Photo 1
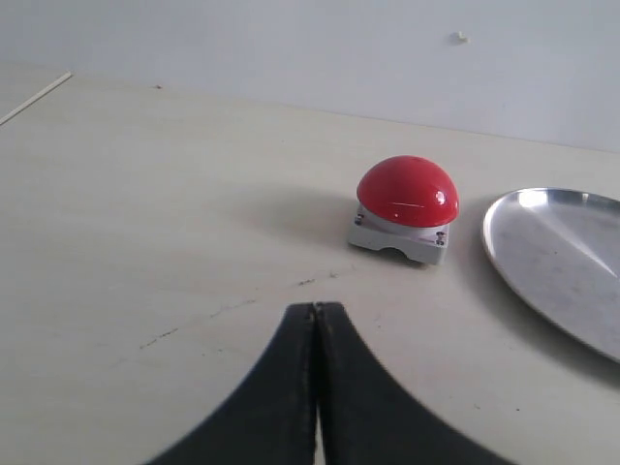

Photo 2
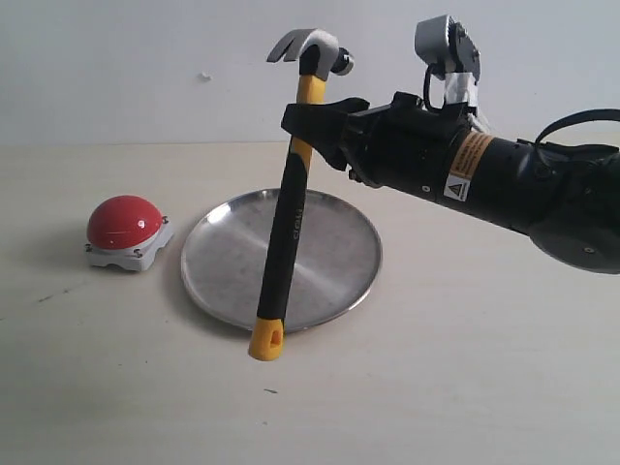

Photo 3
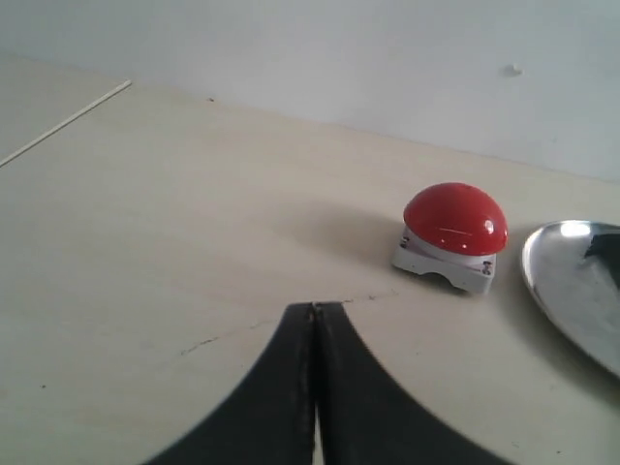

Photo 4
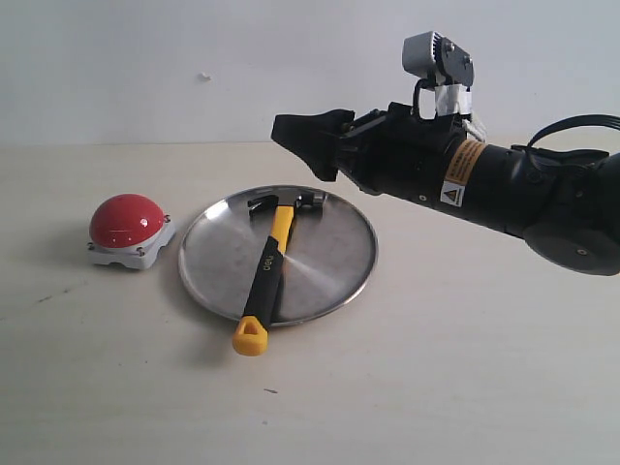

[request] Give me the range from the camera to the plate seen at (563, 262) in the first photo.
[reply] 0.456m
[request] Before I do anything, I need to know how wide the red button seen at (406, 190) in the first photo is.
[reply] 0.088m
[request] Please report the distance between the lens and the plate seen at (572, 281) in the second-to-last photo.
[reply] 0.454m
